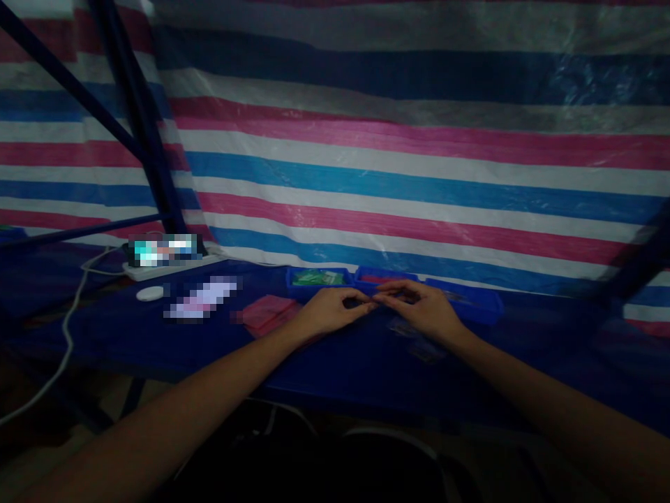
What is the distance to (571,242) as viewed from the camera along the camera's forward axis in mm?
529

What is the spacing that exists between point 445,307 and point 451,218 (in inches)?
14.59

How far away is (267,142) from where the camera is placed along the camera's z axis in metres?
0.527

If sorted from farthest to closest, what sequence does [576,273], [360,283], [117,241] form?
[117,241] > [576,273] > [360,283]

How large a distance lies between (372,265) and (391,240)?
0.104 metres

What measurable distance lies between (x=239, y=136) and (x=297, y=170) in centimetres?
15.7

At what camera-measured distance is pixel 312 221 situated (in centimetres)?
60.7

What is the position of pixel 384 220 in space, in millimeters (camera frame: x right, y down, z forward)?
(131, -109, 603)

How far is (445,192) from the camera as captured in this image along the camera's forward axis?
55.9cm

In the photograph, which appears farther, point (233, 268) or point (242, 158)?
point (233, 268)

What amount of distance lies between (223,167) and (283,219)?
0.225 metres

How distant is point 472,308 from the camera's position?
431 millimetres

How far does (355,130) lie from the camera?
517 millimetres

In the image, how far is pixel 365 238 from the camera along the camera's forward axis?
61.8cm

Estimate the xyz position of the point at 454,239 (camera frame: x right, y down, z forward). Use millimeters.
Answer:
(318, -43, 608)

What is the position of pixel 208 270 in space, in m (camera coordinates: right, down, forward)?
(-0.359, 0.074, 0.643)

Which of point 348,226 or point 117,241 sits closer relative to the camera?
point 348,226

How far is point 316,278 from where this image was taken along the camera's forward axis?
0.507m

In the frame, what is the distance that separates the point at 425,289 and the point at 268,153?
0.516 meters

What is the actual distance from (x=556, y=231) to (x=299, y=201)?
0.620 m

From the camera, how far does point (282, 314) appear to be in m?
0.417

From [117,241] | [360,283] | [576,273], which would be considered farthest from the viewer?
[117,241]

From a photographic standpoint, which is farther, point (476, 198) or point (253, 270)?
point (253, 270)
